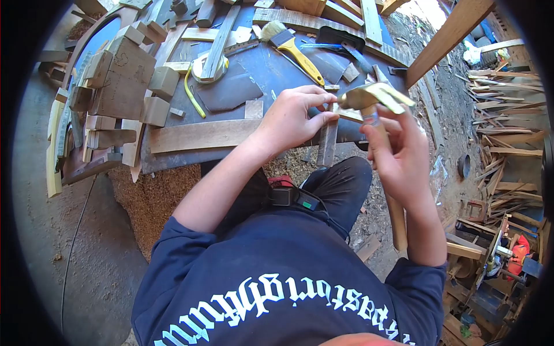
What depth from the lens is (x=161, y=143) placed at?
0.279m

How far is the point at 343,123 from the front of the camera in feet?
1.081

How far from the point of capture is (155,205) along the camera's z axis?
88.3 cm

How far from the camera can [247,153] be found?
10.01 inches

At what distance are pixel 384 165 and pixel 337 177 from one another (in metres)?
0.450

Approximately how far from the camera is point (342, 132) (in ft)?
1.085

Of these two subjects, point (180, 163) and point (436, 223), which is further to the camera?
point (180, 163)

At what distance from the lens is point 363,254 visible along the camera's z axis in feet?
4.038

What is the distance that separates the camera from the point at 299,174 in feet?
3.570

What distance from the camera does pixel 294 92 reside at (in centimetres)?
23.5

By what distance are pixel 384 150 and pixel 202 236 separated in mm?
299

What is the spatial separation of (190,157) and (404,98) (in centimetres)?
34.6

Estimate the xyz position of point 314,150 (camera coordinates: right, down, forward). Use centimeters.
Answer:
(17.6, -15.8, 106.6)

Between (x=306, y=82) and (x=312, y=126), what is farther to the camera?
(x=306, y=82)

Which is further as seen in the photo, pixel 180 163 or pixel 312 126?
pixel 180 163

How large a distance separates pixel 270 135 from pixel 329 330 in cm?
25.4

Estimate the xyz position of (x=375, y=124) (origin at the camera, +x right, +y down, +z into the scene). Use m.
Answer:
(0.114, -0.066, 0.198)

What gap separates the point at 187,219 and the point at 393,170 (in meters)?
0.317

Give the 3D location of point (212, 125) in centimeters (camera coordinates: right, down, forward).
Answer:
(-12.9, -9.2, 29.0)

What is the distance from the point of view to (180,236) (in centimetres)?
24.3

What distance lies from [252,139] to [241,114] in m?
0.076
